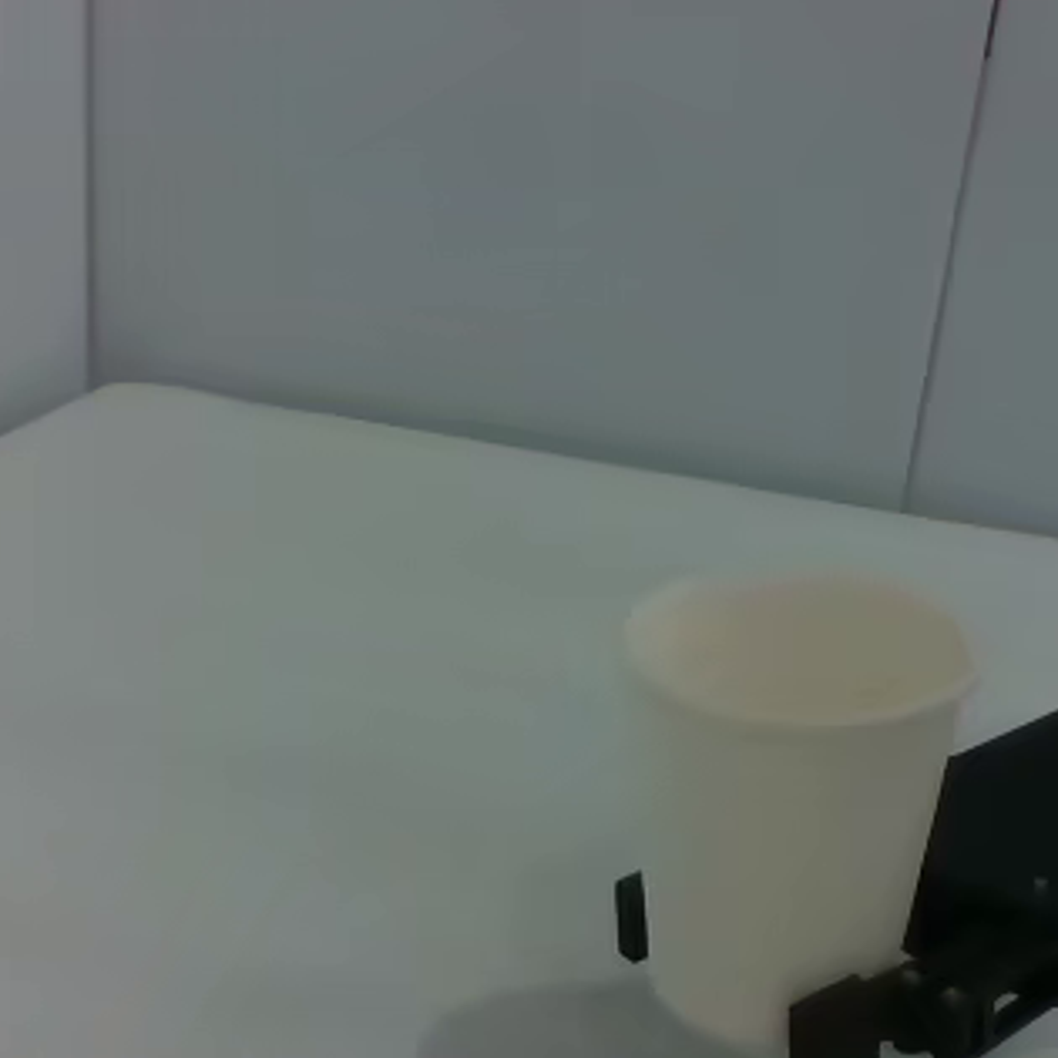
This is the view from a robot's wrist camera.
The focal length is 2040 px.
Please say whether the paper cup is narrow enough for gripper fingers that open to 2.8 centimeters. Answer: no
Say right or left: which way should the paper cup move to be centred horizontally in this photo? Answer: left
